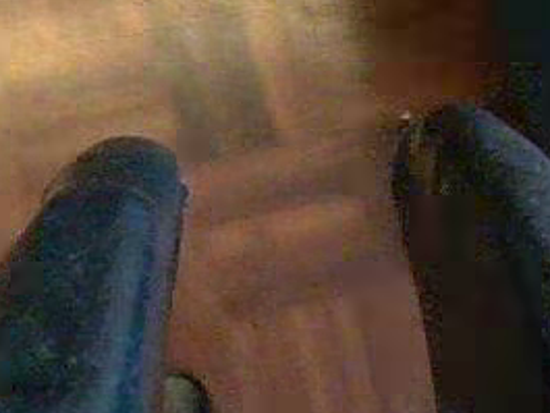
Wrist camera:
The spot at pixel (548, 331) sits 6 cm from the camera.
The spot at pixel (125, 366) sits 6 cm from the camera.
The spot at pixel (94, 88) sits 67 cm from the camera.
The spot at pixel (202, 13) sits 68 cm from the camera.
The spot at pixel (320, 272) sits 68 cm from the camera.
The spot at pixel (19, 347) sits 6 cm from the camera.
